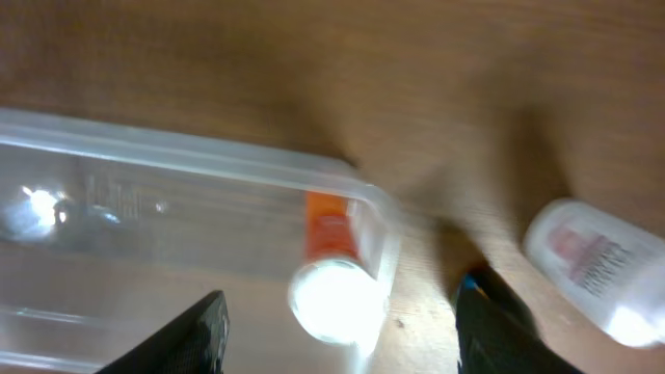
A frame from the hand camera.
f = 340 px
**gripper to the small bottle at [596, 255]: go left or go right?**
Right

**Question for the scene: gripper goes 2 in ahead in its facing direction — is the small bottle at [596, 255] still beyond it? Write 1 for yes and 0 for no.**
1

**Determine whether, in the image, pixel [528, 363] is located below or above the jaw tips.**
Below

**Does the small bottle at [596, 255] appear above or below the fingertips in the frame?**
Above

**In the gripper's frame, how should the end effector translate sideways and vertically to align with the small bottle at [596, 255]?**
6.6 in right and 2.2 in down

